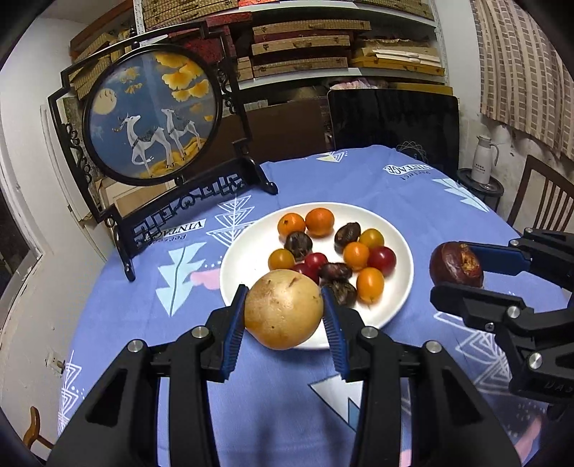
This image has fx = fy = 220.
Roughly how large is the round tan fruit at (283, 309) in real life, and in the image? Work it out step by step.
True size ~ 3.7 cm
Opposite edges: (256, 281), (310, 336)
Size in the image = sqrt((310 - 256)**2 + (336 - 281)**2) = 77 px
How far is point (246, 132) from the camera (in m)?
0.477
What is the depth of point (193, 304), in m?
0.288
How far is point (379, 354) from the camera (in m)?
0.063
